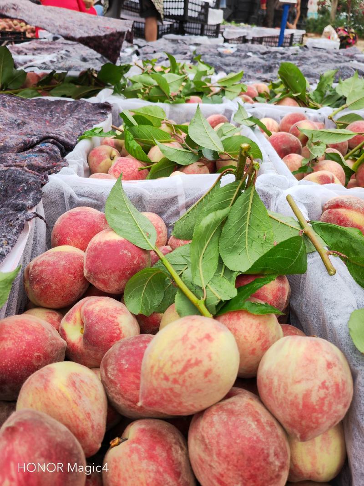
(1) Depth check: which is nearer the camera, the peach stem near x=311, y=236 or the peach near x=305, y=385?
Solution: Closer: the peach
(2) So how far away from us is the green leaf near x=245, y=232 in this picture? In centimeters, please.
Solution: I'd estimate 54.8 centimeters.
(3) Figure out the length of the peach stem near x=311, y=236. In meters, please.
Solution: I'd put the peach stem near x=311, y=236 at 0.089 meters.
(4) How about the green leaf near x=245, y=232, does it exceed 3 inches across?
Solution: No
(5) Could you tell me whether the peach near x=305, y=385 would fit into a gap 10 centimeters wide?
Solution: Yes
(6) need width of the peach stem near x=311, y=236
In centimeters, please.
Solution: I'd estimate 0.8 centimeters.
